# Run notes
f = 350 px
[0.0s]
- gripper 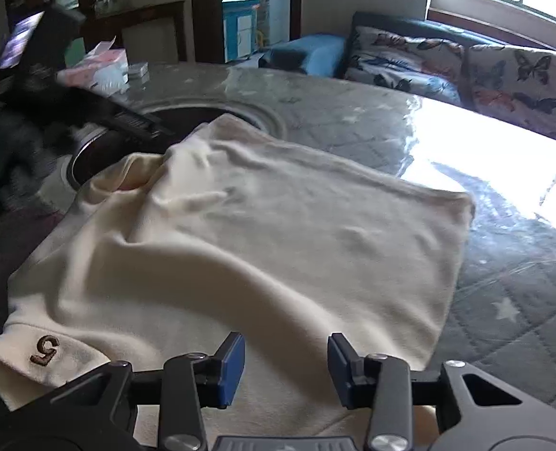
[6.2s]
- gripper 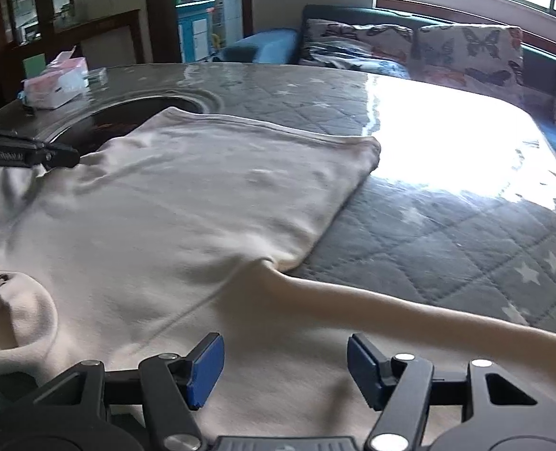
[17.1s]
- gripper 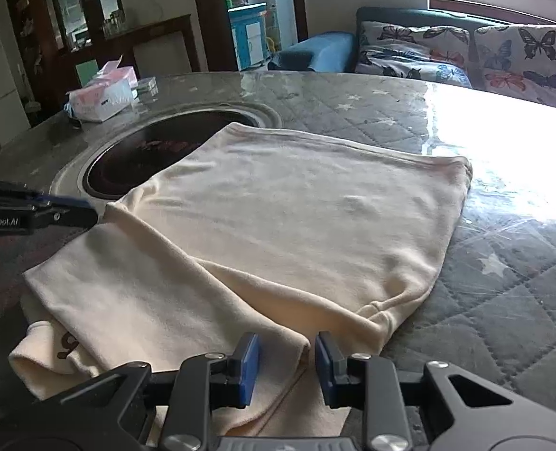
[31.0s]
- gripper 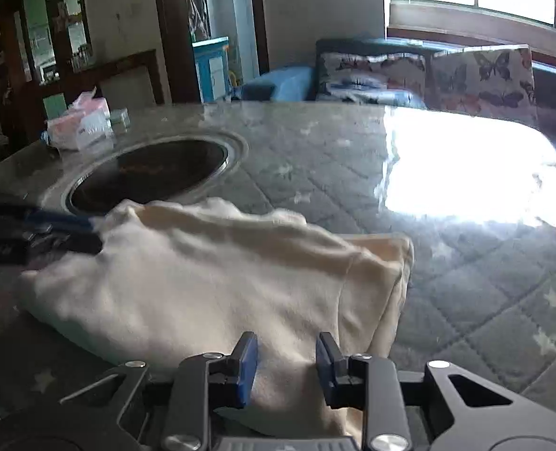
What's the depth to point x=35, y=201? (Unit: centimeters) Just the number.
44.4
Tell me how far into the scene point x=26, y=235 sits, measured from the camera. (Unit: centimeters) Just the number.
18.1
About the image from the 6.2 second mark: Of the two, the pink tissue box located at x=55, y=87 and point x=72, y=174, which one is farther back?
pink tissue box located at x=55, y=87
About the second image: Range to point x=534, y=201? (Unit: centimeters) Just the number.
28.5
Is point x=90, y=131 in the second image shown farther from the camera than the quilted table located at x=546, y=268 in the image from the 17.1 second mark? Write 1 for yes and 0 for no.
1
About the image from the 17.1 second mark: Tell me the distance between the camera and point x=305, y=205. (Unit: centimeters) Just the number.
28.0
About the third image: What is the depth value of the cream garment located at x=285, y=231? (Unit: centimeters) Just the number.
25.8
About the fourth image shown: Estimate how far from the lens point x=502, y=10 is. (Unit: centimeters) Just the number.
197.3
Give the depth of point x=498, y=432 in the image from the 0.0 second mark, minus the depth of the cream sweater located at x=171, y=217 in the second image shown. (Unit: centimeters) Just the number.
-21.4
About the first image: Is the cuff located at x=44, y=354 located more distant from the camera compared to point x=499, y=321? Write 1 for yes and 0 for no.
0
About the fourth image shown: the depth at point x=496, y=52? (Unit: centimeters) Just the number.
149.0
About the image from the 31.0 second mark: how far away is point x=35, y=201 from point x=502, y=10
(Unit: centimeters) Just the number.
310.8
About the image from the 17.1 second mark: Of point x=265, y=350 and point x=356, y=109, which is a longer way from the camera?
point x=356, y=109
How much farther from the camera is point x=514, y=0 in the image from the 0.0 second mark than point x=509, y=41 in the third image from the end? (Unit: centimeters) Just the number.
36.4
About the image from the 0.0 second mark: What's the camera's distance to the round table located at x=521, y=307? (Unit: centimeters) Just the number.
20.5
